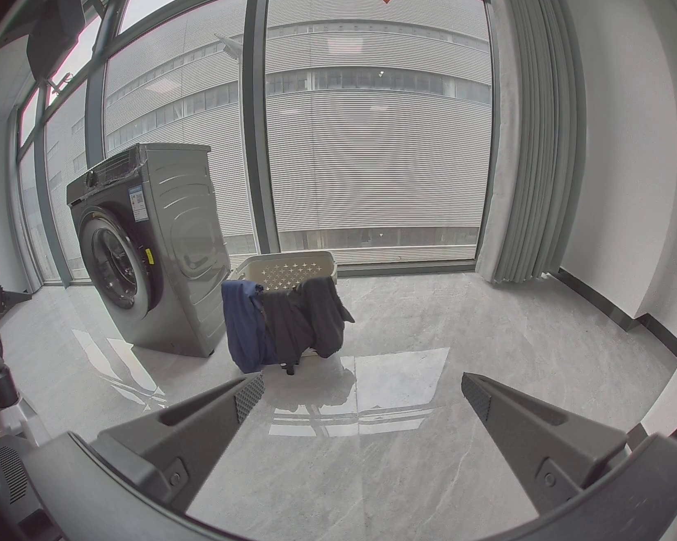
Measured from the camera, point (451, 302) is 41.9 inches away.
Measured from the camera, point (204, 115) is 39.6 inches away.
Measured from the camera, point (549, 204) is 36.1 inches away.
